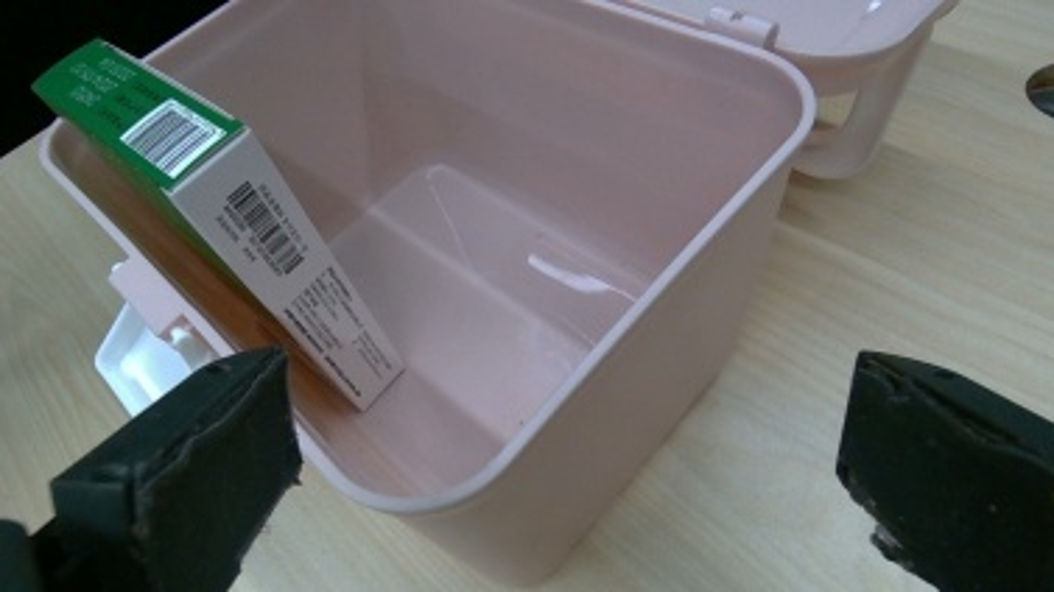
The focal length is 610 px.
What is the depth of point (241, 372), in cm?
8.0
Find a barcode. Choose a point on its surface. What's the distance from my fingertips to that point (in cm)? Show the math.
Where the fingertips would meet: at (558, 369), depth: about 11.2 cm
Barcode: at (171, 135), depth: about 16.0 cm
Forward = object depth - fingertip depth = 16.0 - 11.2 = 4.8 cm
Right of the fingertips: about -9.8 cm
Down from the fingertips: about -5.9 cm
Straight-line distance = sqrt(forward^2 + right^2 + down^2) = sqrt(4.8^2 + (-9.8)^2 + (-5.9)^2) = 12.4 cm
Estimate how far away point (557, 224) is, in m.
0.31
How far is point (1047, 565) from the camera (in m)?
0.06
